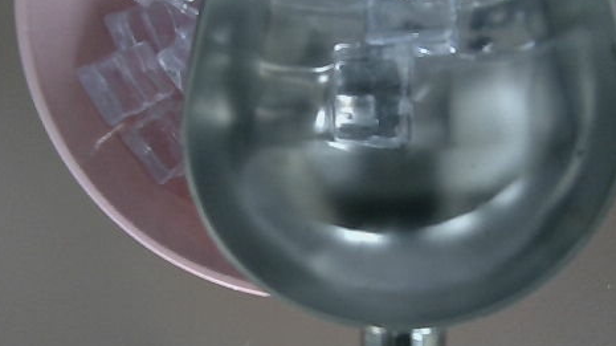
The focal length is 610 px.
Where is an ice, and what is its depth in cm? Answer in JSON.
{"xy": [125, 82], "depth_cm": 21.9}
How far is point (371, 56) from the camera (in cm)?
14.4
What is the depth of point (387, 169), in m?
0.139
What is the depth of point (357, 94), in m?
0.143
